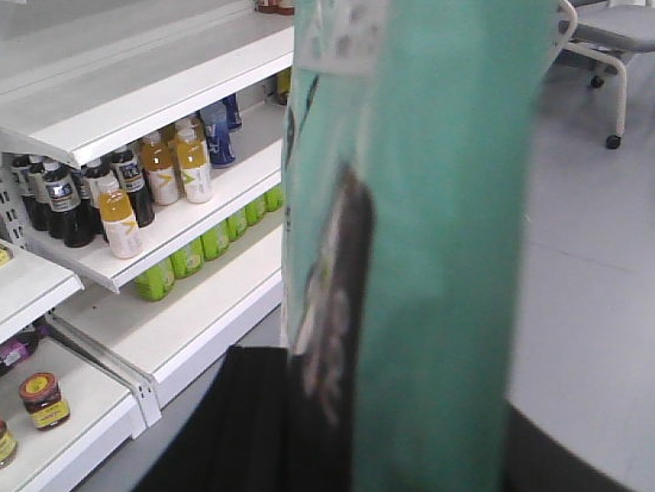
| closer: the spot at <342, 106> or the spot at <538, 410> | spot at <342, 106> |
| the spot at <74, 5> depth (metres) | 1.30 |
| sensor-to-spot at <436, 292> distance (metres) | 0.06 |
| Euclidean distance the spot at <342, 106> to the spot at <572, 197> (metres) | 2.29 |
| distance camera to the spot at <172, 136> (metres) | 1.37 |
